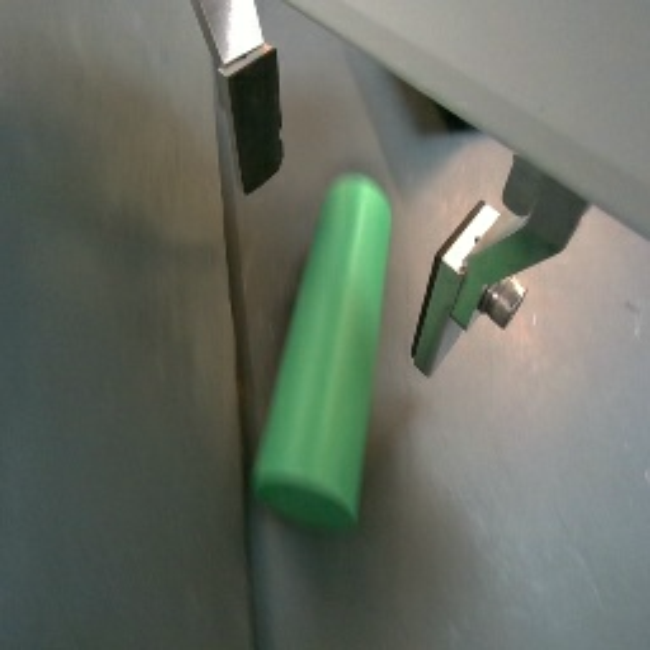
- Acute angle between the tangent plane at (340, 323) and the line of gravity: 81°
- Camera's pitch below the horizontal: 54°
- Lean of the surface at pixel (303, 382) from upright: 76°
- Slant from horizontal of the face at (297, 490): 87°
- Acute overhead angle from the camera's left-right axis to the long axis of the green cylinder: 78°
